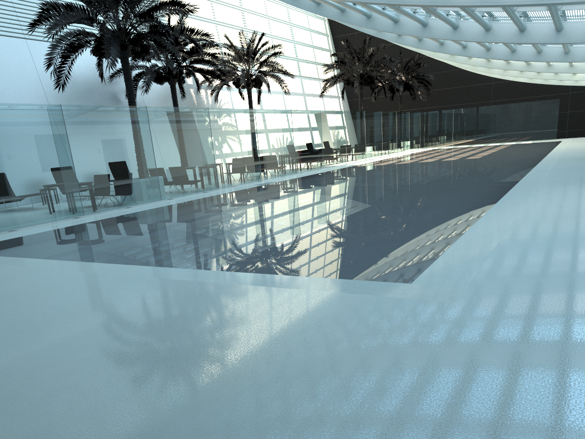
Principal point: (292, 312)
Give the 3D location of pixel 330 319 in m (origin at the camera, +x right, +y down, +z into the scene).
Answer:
(0.31, 0.06, 4.03)

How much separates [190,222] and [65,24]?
7381 millimetres

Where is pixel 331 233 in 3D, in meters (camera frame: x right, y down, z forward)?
(0.62, -1.25, 7.90)

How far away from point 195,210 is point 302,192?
3.54 metres

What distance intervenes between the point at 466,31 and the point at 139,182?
35.4 feet

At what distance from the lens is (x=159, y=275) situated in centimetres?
606

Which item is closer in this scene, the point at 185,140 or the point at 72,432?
the point at 72,432

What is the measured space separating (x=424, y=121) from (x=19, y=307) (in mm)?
38688

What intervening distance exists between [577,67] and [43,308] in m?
27.3

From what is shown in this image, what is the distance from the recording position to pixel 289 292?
484 cm

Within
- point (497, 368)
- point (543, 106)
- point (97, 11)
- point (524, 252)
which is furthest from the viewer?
point (543, 106)

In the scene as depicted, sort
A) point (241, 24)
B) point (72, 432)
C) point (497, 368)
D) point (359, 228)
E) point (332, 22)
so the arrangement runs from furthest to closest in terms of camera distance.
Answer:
point (332, 22)
point (241, 24)
point (359, 228)
point (497, 368)
point (72, 432)

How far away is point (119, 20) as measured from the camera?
12770 millimetres

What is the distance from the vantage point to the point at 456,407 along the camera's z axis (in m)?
2.63

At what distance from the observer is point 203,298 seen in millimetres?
4908

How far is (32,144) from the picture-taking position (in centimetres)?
1142

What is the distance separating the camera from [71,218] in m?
12.5

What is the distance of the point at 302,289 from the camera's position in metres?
4.98

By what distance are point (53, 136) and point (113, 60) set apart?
2999mm

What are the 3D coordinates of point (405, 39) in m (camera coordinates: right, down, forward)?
(4.86, -11.74, 21.47)

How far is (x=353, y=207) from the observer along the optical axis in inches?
414

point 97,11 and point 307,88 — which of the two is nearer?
point 97,11

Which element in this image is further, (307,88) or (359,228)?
(307,88)
